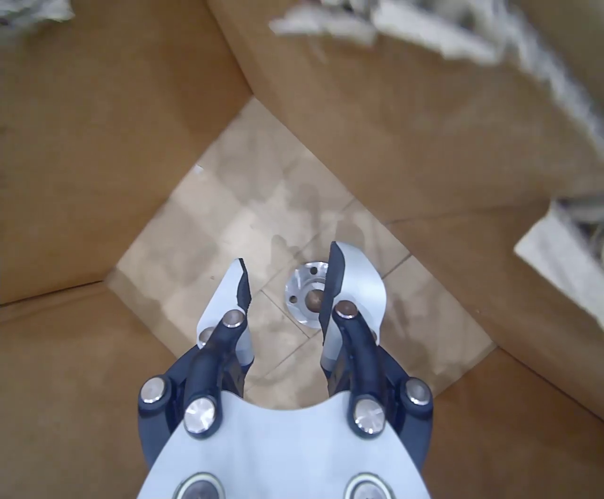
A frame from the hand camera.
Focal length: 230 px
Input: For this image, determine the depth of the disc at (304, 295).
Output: 186 mm
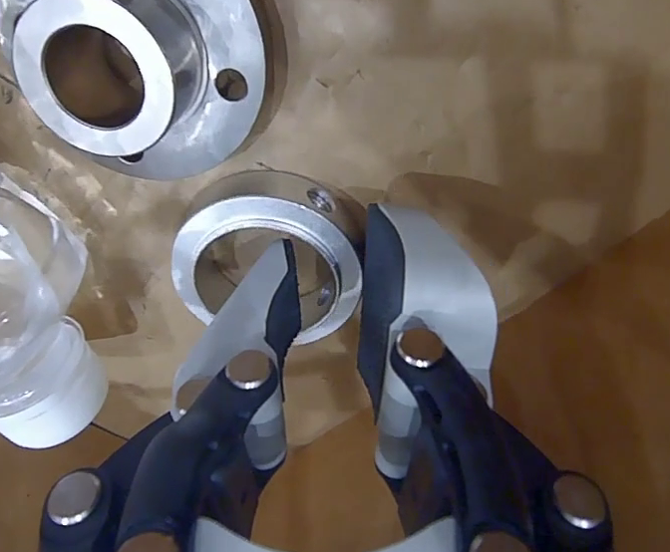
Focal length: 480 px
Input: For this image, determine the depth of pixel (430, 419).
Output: 82 mm
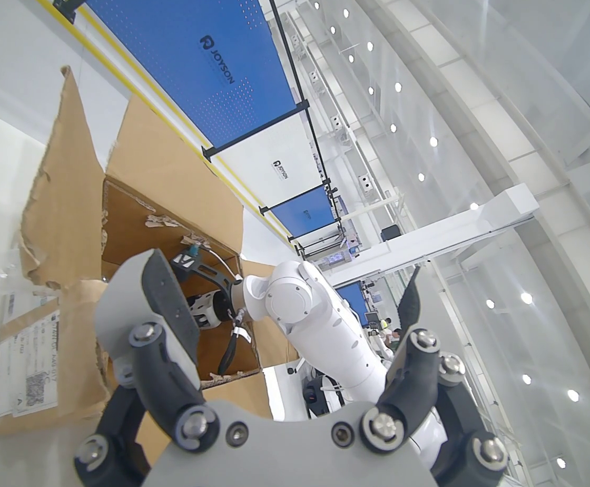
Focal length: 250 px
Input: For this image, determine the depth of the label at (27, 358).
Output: 218 mm
